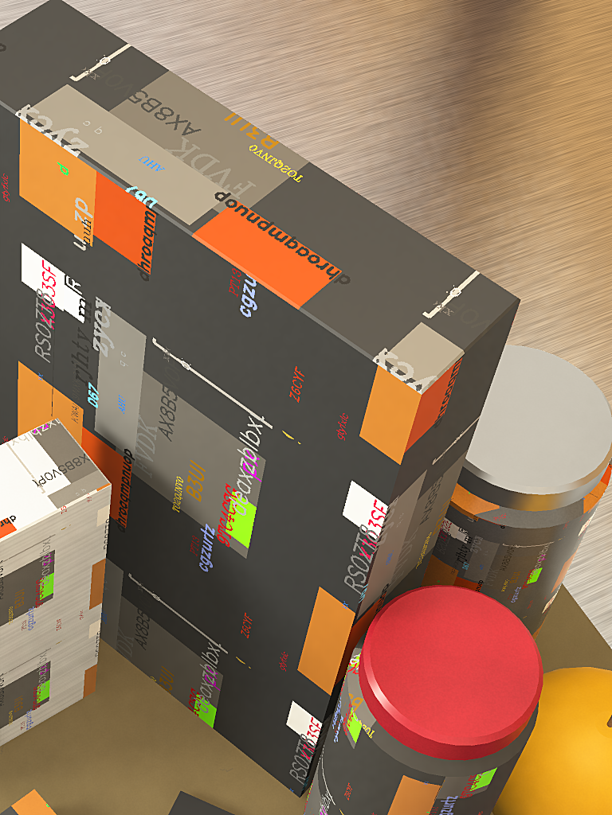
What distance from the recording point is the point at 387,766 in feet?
1.960

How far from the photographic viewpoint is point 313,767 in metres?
0.698

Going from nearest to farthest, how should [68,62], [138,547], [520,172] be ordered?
[68,62]
[138,547]
[520,172]

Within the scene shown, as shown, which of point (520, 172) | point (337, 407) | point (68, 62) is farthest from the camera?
point (520, 172)

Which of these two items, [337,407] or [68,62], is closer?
[337,407]

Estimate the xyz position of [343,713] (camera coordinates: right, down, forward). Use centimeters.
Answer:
(1.4, 11.1, 61.4)

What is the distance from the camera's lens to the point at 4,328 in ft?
2.098

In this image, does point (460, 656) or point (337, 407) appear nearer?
point (337, 407)

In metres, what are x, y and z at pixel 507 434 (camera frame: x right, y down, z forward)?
(0.077, 0.011, 0.652)

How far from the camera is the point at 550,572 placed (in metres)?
0.686

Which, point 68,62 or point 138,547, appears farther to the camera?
point 138,547

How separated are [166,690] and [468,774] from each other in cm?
18.5

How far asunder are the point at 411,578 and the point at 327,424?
0.119 meters

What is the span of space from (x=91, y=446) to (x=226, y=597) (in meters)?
0.078

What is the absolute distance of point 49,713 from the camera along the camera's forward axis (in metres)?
0.716

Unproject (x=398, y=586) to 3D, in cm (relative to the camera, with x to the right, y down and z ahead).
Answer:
(3.5, 6.7, 63.0)

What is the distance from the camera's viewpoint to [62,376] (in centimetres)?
63.3

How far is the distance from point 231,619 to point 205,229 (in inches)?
7.42

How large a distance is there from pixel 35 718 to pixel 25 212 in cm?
23.6

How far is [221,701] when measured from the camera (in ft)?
2.315

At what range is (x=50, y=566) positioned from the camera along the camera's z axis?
24.62 inches

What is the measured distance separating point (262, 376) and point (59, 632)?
176 mm

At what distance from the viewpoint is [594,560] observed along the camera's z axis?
1589mm
